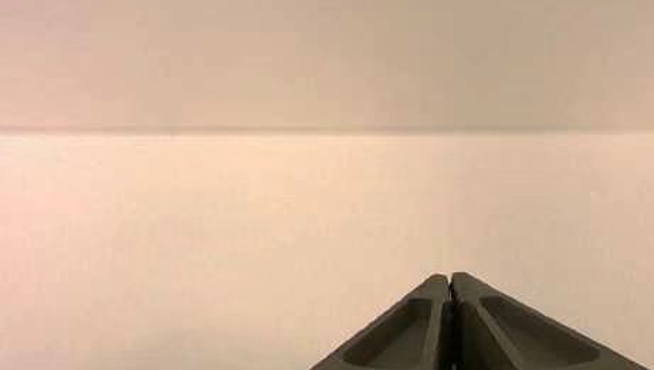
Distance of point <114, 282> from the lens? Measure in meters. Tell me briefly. Point <114, 282> sits 0.549 m from the camera.
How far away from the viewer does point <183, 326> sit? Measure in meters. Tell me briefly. Looking through the camera, point <183, 326> is about 0.505 m away.
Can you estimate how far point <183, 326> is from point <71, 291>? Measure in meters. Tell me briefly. The straight-line distance between point <71, 291> and point <183, 326> is 0.115 m.
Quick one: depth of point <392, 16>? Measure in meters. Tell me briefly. Measured from the camera, point <392, 16> is 0.533 m away.
